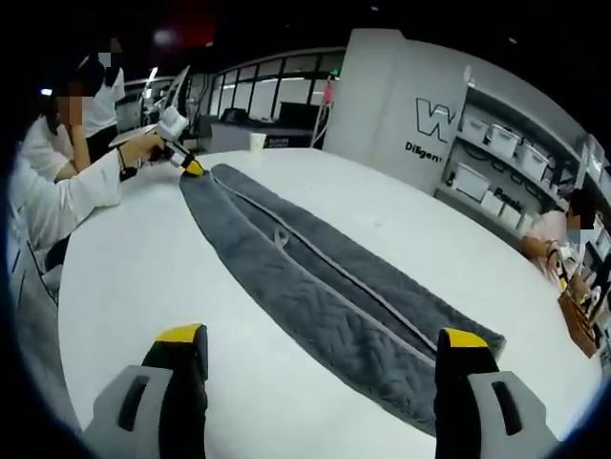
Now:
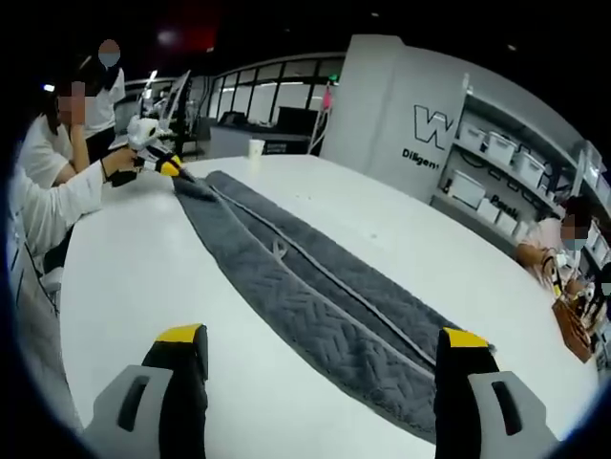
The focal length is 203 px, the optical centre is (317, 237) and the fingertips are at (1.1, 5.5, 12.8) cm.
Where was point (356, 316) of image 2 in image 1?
[361, 305]
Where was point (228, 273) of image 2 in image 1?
[228, 263]
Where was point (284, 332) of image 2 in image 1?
[285, 322]
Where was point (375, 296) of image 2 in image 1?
[381, 286]
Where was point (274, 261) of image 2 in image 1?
[275, 250]
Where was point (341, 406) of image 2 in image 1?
[344, 401]
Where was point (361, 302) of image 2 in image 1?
[366, 291]
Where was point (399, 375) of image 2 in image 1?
[407, 367]
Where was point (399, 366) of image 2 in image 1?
[407, 358]
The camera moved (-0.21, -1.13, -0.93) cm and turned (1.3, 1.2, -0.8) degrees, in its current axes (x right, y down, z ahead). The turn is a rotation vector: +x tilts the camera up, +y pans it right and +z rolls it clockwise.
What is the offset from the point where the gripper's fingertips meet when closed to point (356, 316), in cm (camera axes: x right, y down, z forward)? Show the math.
Match in image 1: (361, 305)
Lens distortion: small
Corrected for the turn = (361, 305) rotated by (-1.3, -1.2, 0.8) degrees = (356, 310)
Shift in y = 310 - 316 = -6 px, too small to triangulate
Depth ≈ 24.0 cm
Right of the camera ≈ 5.0 cm
Down from the camera ≈ 9.9 cm
Offset = (right, down, depth) - fingertips = (5.0, 9.9, 24.0) - (1.1, 5.5, 12.8) = (3.9, 4.4, 11.2) cm
If I closed now, would that point be between the fingertips? no
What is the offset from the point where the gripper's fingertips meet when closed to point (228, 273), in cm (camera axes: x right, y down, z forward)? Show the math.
Match in image 1: (228, 263)
Lens distortion: small
Corrected for the turn = (228, 263) rotated by (-1.3, -1.2, 0.8) degrees = (222, 267)
Shift in x = 222 - 228 = -6 px, too small to triangulate
Depth ≈ 25.0 cm
Right of the camera ≈ -11.9 cm
Down from the camera ≈ 4.8 cm
Offset = (right, down, depth) - fingertips = (-11.9, 4.8, 25.0) - (1.1, 5.5, 12.8) = (-13.0, -0.7, 12.2) cm
If I closed now, would that point be between the fingertips? no
